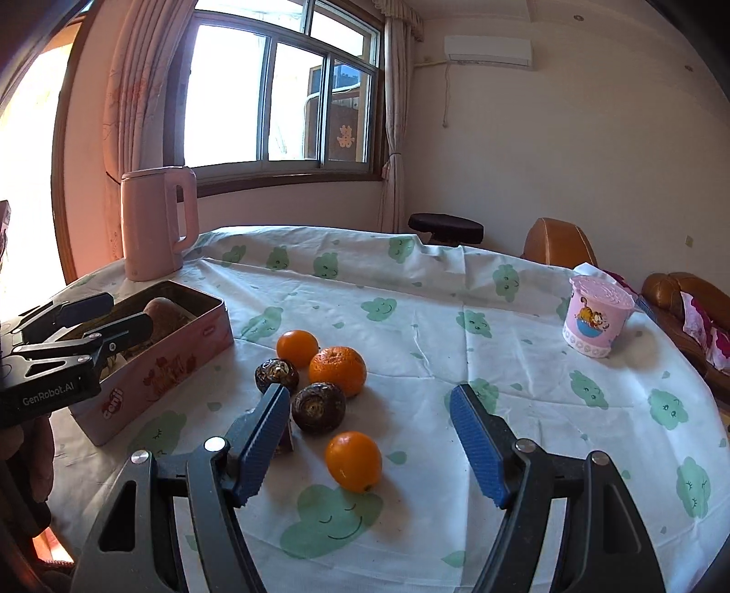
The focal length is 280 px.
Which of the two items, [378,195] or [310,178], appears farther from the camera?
[378,195]

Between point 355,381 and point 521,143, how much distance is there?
246.8 centimetres

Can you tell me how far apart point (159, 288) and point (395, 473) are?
1.176 ft

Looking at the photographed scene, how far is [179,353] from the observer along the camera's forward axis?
0.211 meters

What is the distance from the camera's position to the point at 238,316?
1.057 ft

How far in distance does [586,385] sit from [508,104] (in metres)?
2.490

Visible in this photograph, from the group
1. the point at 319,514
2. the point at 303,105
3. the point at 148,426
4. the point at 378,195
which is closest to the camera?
the point at 319,514

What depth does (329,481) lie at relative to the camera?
0.155 metres

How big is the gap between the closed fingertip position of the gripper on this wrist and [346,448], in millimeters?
49

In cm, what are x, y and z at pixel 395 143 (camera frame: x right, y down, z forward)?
(22.7, -142.7, 201.5)

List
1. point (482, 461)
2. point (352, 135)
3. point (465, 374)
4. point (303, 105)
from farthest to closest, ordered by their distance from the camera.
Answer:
point (352, 135), point (303, 105), point (465, 374), point (482, 461)

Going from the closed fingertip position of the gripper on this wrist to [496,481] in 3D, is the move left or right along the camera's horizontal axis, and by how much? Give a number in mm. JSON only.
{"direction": "right", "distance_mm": 35}

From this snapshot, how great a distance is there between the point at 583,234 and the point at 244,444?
1.570 metres

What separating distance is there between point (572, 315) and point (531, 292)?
0.086 meters

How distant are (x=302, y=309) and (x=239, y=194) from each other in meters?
1.217

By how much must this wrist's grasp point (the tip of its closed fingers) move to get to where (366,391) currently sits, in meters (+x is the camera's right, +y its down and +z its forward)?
(-0.002, 0.029, 0.101)

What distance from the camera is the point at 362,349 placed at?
282mm

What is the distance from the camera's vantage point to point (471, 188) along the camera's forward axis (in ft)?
7.020

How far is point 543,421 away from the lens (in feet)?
0.647

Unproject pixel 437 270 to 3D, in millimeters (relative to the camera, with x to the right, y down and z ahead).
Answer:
(103, -65, 404)

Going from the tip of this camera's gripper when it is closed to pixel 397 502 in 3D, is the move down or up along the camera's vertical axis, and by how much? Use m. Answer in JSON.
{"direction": "down", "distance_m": 0.079}

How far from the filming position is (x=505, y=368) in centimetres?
26.1

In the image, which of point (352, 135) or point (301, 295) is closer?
point (301, 295)

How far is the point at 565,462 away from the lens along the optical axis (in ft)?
0.203

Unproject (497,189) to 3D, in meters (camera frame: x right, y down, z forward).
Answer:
(1.098, -1.059, 2.018)

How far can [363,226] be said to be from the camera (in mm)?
2232

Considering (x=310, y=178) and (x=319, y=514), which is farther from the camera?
(x=310, y=178)
